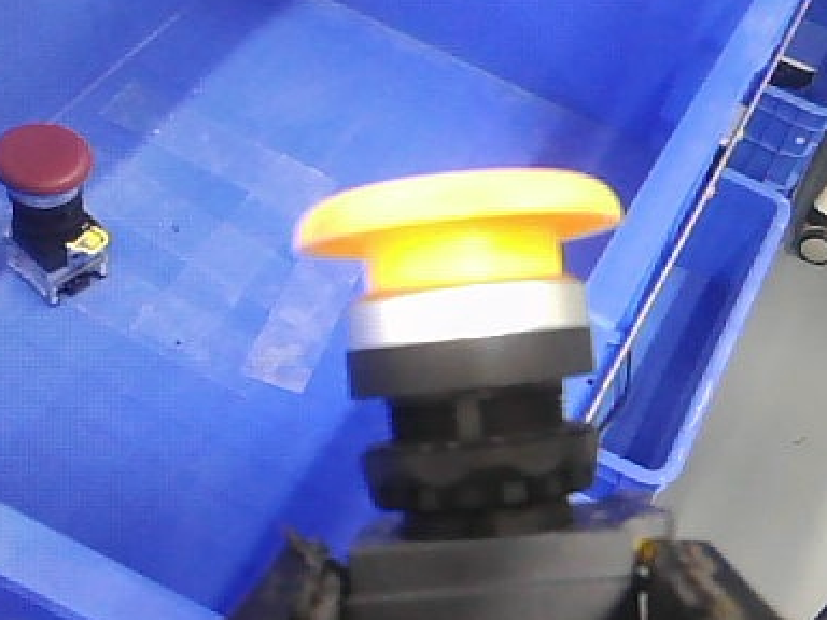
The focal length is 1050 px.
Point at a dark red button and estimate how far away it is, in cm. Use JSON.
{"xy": [35, 158], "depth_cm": 43.1}
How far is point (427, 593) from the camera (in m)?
0.116
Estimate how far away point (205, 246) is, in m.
0.518
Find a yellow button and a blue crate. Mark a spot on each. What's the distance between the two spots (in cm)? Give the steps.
Yellow button: at (455, 227), depth ≈ 12.1 cm
Blue crate: at (78, 476), depth ≈ 43.7 cm
Offset in the image plane ≈ 17.5 cm
Depth offset = 43.7 - 12.1 = 31.6 cm
Distance = √(offset in the image plane² + depth offset²) = √(17.5² + 31.6²) = 36.1 cm
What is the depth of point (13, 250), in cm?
47.3
